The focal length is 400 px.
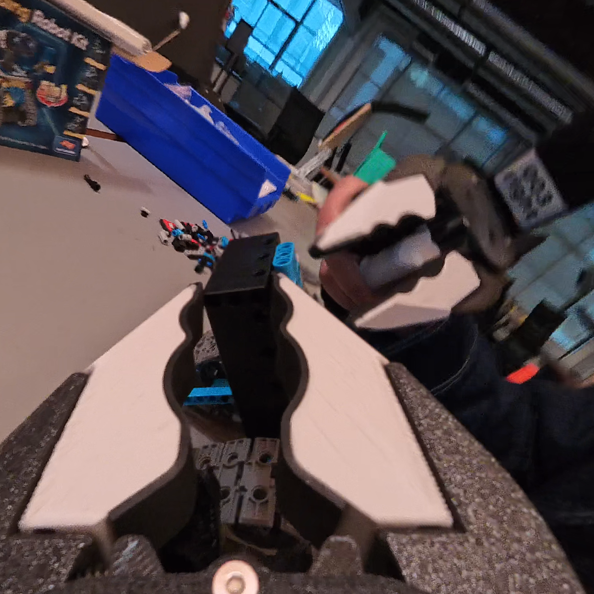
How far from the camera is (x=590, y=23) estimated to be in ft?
14.628

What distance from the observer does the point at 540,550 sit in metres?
0.063

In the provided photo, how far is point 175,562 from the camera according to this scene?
5.48 inches

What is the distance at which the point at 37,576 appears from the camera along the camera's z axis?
1.89 inches

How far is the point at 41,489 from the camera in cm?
5.9

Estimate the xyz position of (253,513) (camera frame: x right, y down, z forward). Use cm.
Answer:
(-1.6, 7.4, 13.1)

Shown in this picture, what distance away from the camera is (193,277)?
411 millimetres

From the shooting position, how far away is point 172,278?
0.378 m

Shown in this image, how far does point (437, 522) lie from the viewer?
0.065m

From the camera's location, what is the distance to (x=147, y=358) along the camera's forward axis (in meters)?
0.091
